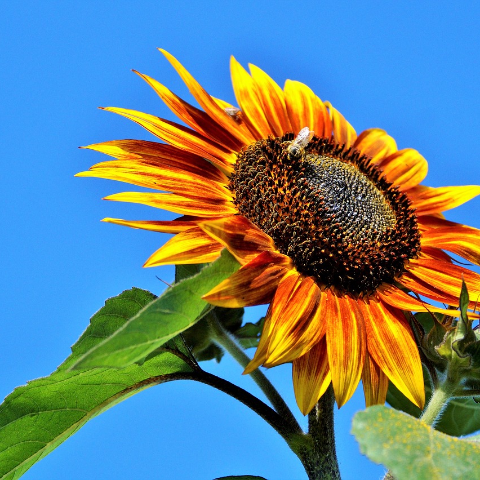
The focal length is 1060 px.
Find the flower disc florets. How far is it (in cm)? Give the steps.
Pixel: (326, 212)
Endpoints: (240, 154), (405, 263)
Span in the image = √((405 - 240)² + (263 - 154)²) = 198 px
True span ≈ 7.4 cm
Depth = focal length × true span / span in the image = 1060 × 7.4 / 198 = 39.6 cm
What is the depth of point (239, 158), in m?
0.41
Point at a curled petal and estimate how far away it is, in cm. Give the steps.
Pixel: (158, 178)
Endpoints: (78, 173), (230, 193)
Span in the image = √((230 - 78)² + (193 - 173)²) = 153 px
True span ≈ 5.3 cm
Depth = focal length × true span / span in the image = 1060 × 5.3 / 153 = 36.7 cm
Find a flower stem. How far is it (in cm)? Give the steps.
Pixel: (256, 374)
Endpoints: (207, 315), (300, 431)
Span in the image = √((300 - 207)² + (431 - 315)²) = 149 px
True span ≈ 5.2 cm
Depth = focal length × true span / span in the image = 1060 × 5.2 / 149 = 37.0 cm
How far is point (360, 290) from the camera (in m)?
0.38
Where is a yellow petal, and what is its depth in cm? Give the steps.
Pixel: (180, 137)
Endpoints: (103, 108), (233, 161)
Span in the image = √((233 - 103)² + (161 - 108)²) = 140 px
True span ≈ 5.2 cm
Depth = focal length × true span / span in the image = 1060 × 5.2 / 140 = 39.4 cm
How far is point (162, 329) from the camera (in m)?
0.30
